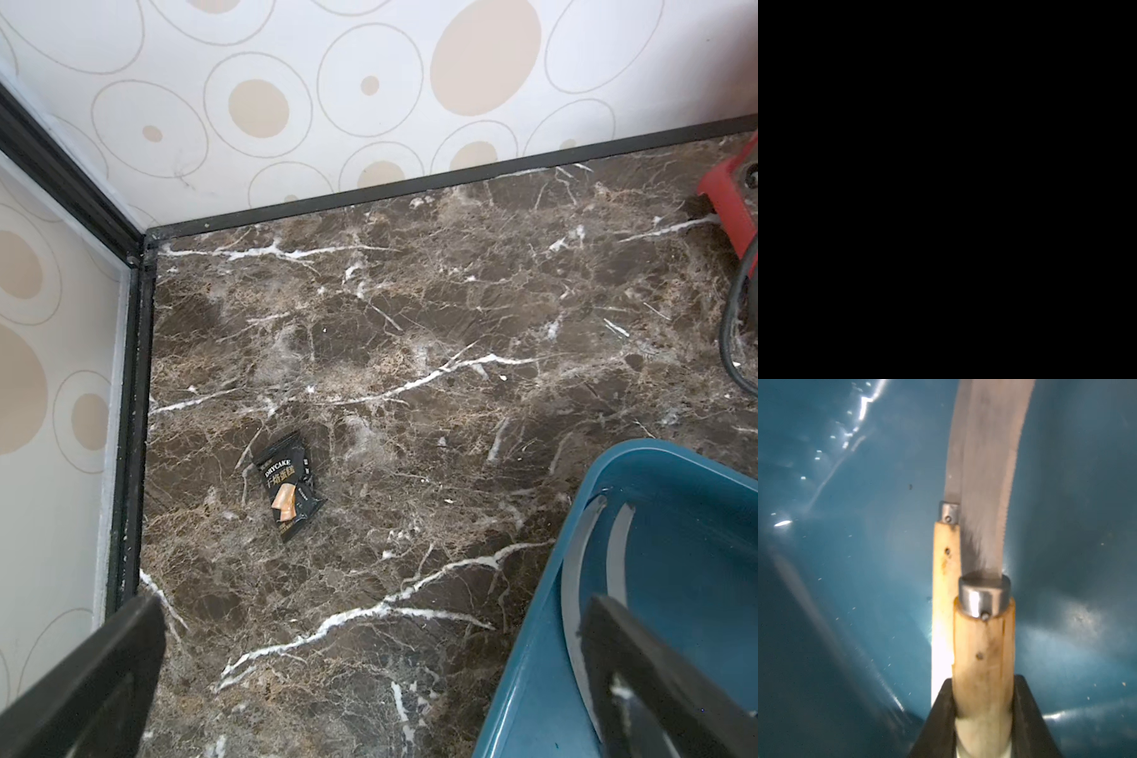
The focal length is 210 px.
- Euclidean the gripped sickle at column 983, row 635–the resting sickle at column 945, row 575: 3.6 centimetres
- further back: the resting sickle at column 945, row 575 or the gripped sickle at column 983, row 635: the resting sickle
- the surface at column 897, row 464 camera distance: 12.1 centimetres
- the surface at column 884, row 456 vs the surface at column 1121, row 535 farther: the surface at column 884, row 456
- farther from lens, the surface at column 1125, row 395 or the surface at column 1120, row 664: the surface at column 1120, row 664
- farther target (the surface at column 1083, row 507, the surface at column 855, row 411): the surface at column 855, row 411
